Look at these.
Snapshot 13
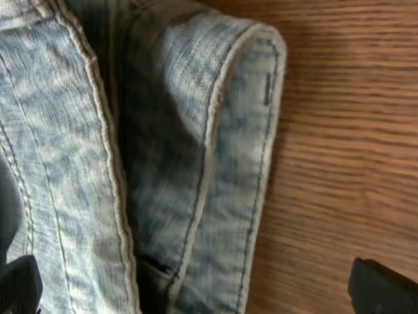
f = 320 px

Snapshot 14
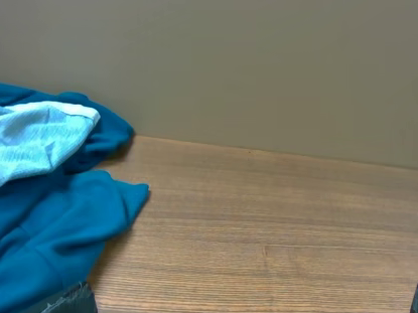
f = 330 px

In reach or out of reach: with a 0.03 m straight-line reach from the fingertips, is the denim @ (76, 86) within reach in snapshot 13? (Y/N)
N.

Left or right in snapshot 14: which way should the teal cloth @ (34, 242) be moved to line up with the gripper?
Right.

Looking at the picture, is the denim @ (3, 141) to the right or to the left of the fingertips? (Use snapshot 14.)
Left.

